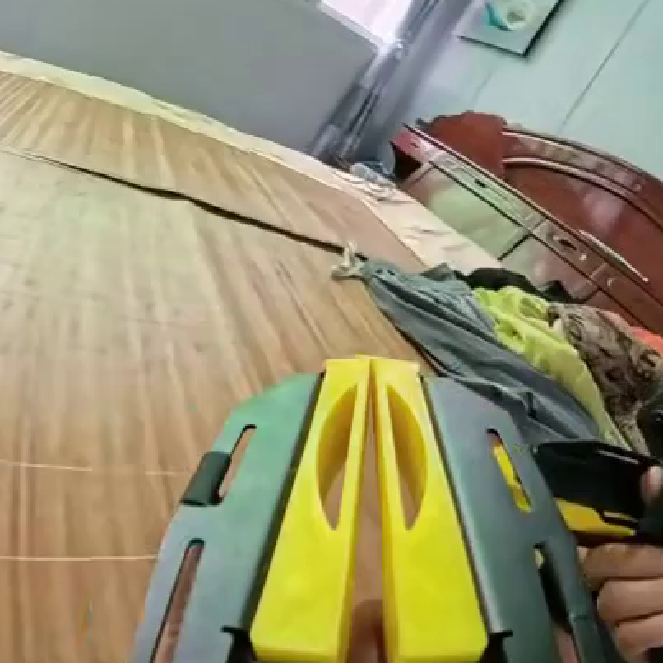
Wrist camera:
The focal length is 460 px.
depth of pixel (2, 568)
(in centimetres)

About 20.7 centimetres

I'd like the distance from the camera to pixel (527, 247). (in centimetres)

About 156.7 centimetres

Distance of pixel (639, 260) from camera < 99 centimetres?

Nope

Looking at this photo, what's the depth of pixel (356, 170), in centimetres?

About 209.7 centimetres

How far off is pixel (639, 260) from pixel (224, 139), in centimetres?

About 143.6 centimetres

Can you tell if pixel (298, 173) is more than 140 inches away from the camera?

Nope

